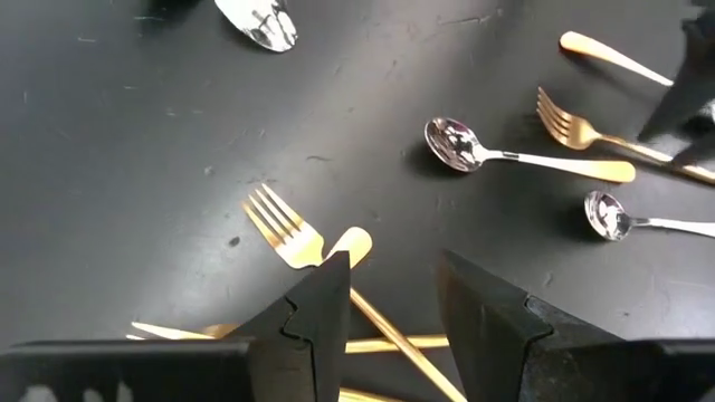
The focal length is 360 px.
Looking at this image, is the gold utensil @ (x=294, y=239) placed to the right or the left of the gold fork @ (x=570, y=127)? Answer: Left.
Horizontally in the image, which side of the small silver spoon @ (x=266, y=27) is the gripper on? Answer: Right.
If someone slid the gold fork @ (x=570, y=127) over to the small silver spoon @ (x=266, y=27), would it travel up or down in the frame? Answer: Up.
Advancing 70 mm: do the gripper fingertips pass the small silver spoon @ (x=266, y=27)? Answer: No.
